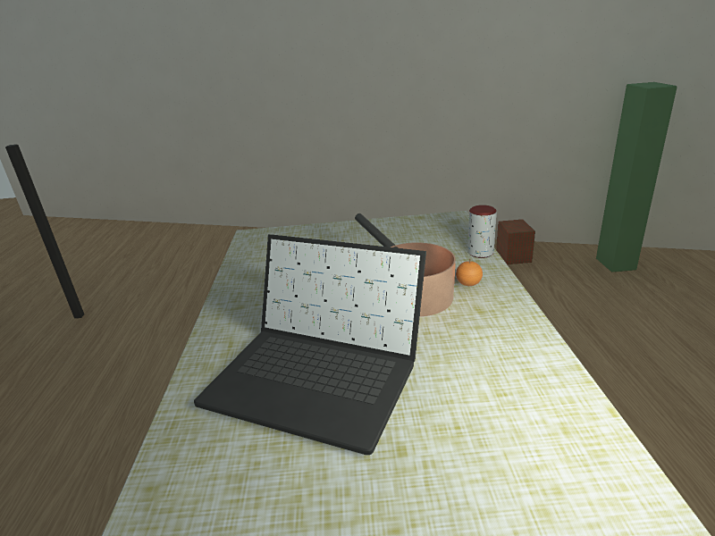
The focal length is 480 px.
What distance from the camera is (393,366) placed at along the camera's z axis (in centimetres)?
84.2

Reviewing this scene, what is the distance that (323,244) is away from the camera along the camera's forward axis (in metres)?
0.91

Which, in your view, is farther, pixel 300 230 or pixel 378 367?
pixel 300 230

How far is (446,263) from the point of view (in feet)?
3.52

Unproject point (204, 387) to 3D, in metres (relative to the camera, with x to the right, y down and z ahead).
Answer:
(-0.272, 0.211, 0.847)

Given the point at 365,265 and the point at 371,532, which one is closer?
the point at 371,532

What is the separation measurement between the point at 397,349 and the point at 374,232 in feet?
1.21

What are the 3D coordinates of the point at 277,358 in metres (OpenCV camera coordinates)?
(-0.148, 0.168, 0.886)

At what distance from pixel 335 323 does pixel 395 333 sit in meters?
0.12

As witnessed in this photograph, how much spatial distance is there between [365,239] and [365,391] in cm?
64.9

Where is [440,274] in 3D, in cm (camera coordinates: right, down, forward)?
(16.7, 1.4, 96.3)

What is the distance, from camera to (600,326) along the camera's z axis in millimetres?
2501

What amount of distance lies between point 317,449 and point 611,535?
38.7 centimetres

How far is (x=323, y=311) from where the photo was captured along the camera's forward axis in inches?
36.02

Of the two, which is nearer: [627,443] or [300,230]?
[627,443]

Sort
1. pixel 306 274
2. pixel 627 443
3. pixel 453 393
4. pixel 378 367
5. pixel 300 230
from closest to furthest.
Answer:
1. pixel 627 443
2. pixel 453 393
3. pixel 378 367
4. pixel 306 274
5. pixel 300 230

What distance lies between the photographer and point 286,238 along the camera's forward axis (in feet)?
3.08

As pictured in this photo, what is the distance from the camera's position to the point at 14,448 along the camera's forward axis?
2.02m

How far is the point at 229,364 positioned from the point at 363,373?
26.2 cm

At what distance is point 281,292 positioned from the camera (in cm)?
94.8

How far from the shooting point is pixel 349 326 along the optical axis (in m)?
0.90

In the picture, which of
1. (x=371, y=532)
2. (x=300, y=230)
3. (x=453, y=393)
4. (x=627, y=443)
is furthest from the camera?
(x=300, y=230)

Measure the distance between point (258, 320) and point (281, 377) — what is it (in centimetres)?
22.4
